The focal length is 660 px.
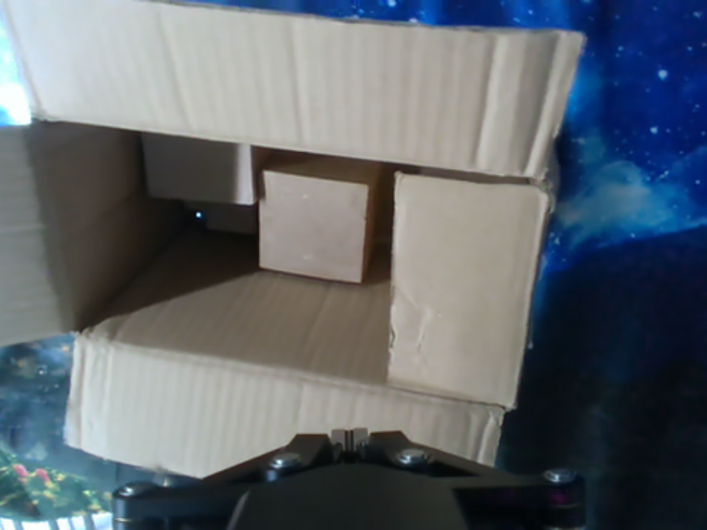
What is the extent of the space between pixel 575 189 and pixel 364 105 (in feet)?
0.637

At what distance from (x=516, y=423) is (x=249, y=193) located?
0.252 m

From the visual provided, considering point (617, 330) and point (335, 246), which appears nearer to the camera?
point (335, 246)

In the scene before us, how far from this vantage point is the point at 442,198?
0.248 m

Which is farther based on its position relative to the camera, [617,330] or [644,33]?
[617,330]

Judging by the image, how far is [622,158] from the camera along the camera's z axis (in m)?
0.363

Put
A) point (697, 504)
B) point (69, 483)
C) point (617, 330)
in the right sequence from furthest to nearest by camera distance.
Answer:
point (69, 483)
point (697, 504)
point (617, 330)

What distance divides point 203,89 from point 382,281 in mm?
169

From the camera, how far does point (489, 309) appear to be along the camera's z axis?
10.49 inches

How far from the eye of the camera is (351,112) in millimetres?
228

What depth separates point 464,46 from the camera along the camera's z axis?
201mm

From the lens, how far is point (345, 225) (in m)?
0.346

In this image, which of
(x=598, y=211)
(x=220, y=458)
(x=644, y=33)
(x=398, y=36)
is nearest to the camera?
(x=398, y=36)

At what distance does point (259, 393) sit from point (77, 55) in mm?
159

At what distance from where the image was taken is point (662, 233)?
0.378 m

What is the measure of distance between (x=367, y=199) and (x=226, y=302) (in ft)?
0.297

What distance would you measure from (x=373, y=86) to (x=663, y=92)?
0.659ft

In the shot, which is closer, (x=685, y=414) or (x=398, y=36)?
(x=398, y=36)

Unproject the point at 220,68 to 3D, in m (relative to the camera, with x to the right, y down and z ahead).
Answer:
(-0.045, -0.067, 0.225)

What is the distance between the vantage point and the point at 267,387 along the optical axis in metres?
0.304

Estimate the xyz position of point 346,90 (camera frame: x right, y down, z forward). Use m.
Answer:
(-0.002, -0.058, 0.221)

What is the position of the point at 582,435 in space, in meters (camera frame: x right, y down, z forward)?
(0.156, 0.116, 0.454)

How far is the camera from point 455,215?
0.250 meters
